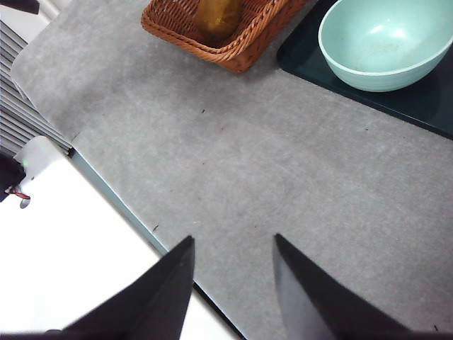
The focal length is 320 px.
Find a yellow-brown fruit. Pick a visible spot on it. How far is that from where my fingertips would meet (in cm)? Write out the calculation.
Where the fingertips would meet: pixel (234, 245), depth ≈ 12.3 cm
Yellow-brown fruit: pixel (218, 17), depth ≈ 40.4 cm
Forward = object depth - fingertip depth = 40.4 - 12.3 = 28.1 cm
Right of the fingertips ≈ -1.8 cm
Down from the fingertips ≈ -22.1 cm
Total distance = √(forward² + right² + down²) = √(28.1² + (-1.8)² + (-22.1)²) = 35.8 cm
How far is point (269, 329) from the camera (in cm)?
27.5
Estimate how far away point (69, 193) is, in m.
0.432
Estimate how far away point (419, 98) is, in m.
0.312
